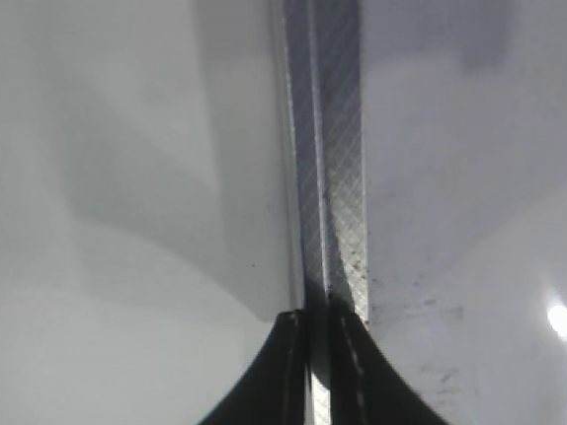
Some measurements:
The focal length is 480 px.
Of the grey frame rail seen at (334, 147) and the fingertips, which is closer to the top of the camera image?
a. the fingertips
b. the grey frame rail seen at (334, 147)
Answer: b. the grey frame rail seen at (334, 147)
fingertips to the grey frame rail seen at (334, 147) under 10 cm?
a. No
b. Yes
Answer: b. Yes
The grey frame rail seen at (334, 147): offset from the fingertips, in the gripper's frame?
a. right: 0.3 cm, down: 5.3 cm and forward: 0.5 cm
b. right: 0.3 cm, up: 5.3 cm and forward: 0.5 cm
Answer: b. right: 0.3 cm, up: 5.3 cm and forward: 0.5 cm
